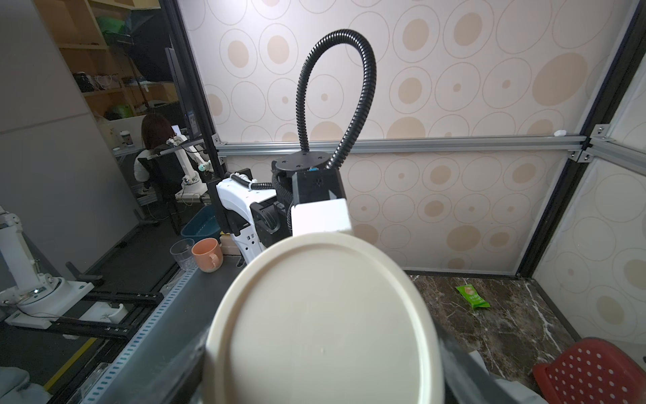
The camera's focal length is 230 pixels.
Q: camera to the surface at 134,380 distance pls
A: 57.3cm.
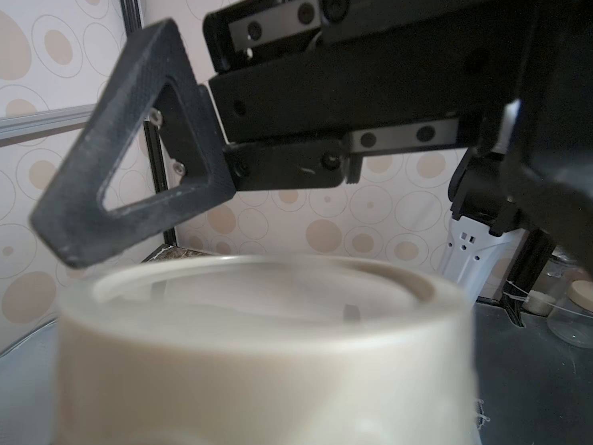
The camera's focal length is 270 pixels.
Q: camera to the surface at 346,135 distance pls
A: 10.5cm.
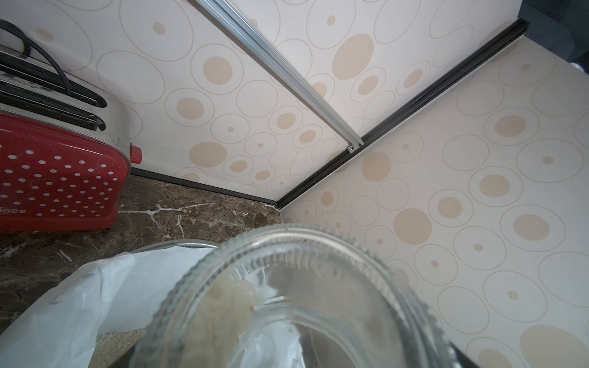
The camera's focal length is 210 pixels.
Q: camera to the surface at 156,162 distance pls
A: 57.0cm.
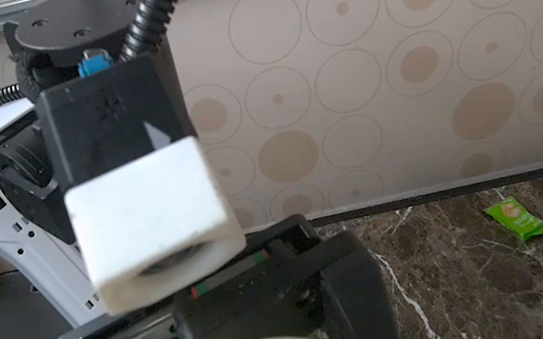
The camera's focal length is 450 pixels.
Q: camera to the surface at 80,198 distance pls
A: 8.8cm.
